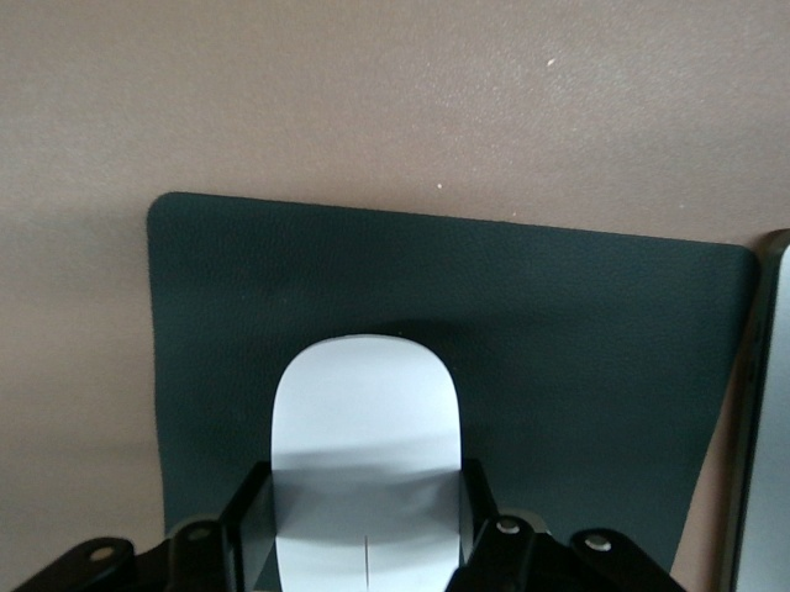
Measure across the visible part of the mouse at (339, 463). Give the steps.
Physical span ≈ 6.2 cm
Edge pixels: (270, 463), (462, 463)
Span in the image = 462 - 270 = 192 px
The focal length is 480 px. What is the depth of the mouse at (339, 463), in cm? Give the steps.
Depth = focal length × physical span / span in the image = 480 × 6.2 / 192 = 15.5 cm
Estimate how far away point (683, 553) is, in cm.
19.4
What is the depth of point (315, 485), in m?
0.154
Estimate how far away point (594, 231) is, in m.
0.160
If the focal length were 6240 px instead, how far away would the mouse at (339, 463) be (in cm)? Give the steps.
Depth = focal length × physical span / span in the image = 6240 × 6.2 / 192 = 201.5 cm
